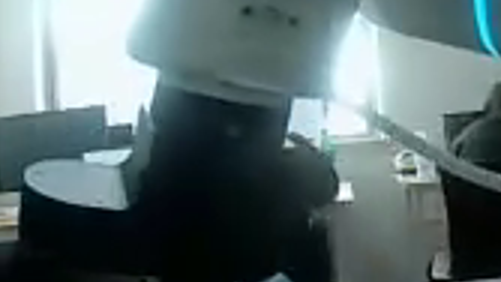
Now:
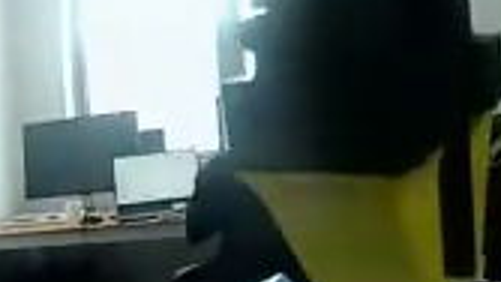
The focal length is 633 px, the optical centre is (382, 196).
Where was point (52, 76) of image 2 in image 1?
[23, 69]
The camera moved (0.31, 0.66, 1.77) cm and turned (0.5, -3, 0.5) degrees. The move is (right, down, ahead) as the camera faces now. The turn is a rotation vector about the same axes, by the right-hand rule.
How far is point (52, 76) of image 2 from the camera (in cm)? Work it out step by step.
In image 1: (23, 69)
Lens distortion: too large to triangulate
Depth ≈ 267.6 cm
